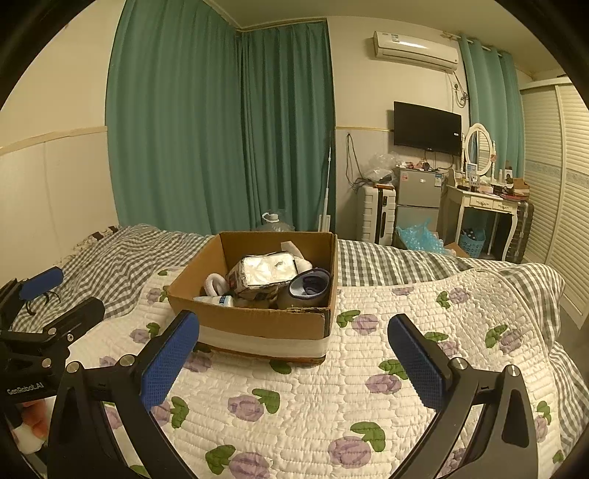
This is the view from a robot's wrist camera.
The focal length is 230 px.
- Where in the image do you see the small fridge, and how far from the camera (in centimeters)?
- column 418, row 199, 162 cm
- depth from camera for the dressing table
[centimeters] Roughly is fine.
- 141 cm
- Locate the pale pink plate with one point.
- pale pink plate not visible
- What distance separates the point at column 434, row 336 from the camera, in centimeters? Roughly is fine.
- 29 cm
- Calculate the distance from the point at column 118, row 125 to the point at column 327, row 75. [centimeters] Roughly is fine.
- 188 cm
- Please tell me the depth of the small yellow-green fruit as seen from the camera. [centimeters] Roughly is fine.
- not in view
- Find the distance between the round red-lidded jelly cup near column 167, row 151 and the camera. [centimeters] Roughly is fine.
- no round red-lidded jelly cup visible
